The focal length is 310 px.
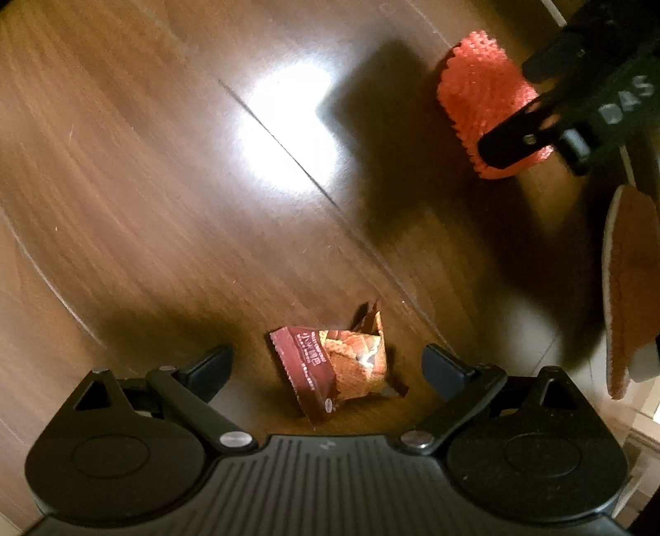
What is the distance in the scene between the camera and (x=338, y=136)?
0.460ft

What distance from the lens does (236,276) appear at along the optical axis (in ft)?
0.453

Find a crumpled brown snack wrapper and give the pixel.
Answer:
[334,367]

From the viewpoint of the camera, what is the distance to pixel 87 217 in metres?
0.115

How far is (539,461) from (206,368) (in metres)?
0.108

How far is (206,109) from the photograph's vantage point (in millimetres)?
122

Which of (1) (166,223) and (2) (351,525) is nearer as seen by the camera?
(2) (351,525)

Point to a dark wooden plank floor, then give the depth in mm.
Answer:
(165, 186), 124 mm

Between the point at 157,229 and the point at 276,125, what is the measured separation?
0.073 m

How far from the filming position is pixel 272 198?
13.7 centimetres

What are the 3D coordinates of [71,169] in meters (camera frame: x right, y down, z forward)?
(-0.126, -0.053, 0.108)

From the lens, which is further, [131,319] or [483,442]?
[131,319]

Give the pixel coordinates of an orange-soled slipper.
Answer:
[627, 289]

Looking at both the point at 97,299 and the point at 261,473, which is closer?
the point at 261,473

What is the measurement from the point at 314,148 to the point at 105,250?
112mm

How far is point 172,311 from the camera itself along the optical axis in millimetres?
133

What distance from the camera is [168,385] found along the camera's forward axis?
0.081 m

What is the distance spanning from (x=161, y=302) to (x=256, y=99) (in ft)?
0.347

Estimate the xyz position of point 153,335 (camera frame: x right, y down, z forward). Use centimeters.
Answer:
(-8.4, 2.9, 13.2)

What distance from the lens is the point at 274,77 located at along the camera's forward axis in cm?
12.8
